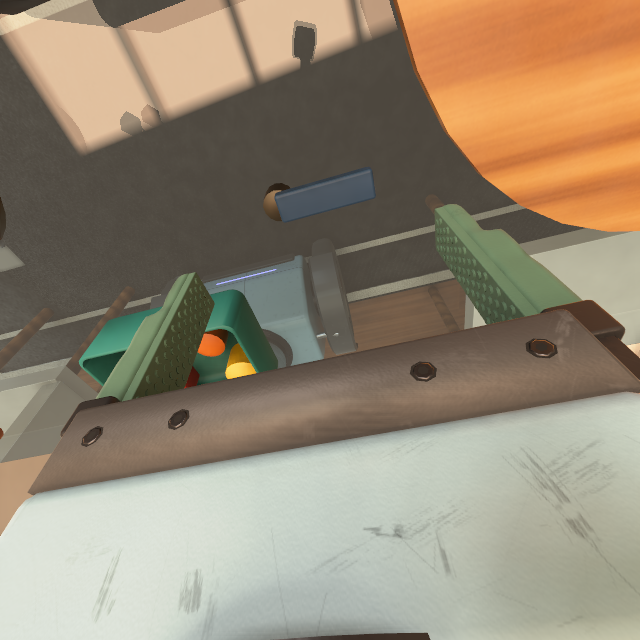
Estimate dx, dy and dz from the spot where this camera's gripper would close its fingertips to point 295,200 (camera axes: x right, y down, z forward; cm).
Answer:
(-1.2, -4.4, 4.2)

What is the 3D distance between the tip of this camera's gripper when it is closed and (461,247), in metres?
0.06

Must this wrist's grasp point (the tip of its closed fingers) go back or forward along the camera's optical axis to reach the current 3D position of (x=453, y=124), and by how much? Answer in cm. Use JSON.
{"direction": "forward", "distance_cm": 3.8}

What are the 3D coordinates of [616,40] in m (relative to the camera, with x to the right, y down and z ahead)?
(0.154, -0.145, 0.165)

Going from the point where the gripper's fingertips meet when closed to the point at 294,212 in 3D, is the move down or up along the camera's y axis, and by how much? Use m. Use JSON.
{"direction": "up", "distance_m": 0.038}

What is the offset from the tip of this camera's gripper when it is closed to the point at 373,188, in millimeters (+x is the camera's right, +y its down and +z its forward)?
(34, -50, 39)

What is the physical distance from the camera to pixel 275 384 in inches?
2.63

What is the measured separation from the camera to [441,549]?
3.9cm

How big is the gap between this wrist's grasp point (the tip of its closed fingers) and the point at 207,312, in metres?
0.06

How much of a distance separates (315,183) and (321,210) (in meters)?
0.02

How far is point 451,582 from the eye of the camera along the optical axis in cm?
3.6

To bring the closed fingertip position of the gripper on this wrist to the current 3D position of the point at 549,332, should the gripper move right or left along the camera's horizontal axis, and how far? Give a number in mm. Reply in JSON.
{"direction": "right", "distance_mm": 45}

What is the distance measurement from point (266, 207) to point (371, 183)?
0.217 ft

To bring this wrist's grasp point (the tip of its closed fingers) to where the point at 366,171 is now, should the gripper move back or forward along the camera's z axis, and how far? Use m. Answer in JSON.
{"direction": "forward", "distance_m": 0.033}

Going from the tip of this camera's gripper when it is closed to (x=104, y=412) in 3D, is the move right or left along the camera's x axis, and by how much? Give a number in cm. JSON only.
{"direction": "left", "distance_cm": 4.7}

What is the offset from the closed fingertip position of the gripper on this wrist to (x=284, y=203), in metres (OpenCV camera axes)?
(-0.019, -0.042, 0.043)

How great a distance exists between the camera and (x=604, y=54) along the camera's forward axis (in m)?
0.17

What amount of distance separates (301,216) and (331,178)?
0.03m

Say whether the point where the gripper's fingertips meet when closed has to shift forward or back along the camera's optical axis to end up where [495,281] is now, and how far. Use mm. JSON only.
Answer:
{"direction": "back", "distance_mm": 58}

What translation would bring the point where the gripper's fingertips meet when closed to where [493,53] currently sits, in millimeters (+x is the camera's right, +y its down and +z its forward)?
(93, -112, 17)
